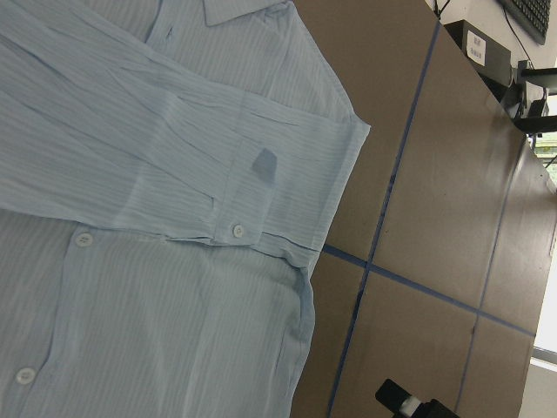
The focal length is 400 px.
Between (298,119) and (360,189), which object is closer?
(298,119)

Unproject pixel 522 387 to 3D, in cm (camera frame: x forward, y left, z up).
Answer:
(104.7, -63.4, -45.7)

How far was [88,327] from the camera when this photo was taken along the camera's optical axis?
0.325 m

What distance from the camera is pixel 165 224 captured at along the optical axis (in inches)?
14.16

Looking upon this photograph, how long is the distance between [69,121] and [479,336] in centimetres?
84.7

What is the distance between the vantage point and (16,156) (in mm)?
283

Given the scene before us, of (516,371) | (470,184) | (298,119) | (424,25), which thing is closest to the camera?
(298,119)

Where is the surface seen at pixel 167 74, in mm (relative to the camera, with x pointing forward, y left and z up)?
(350, 96, 118)

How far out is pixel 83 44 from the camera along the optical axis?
0.306m

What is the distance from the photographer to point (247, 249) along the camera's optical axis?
1.384 ft

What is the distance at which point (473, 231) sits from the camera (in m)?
0.774

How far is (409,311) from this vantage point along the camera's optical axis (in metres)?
0.645

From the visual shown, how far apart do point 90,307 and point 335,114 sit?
0.340 metres

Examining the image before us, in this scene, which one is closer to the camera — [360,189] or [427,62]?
[360,189]

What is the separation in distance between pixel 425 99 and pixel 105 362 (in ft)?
1.821

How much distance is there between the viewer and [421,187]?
2.091ft

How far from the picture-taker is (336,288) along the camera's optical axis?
20.64 inches

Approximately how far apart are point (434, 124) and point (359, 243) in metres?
0.250

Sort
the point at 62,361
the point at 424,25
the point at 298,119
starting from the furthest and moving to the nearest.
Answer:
the point at 424,25 > the point at 298,119 > the point at 62,361

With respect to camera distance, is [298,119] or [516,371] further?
[516,371]

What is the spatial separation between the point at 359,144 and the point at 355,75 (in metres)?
0.091

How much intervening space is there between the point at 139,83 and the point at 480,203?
682 mm

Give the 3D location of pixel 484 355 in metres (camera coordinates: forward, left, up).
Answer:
(0.861, -0.438, -0.308)
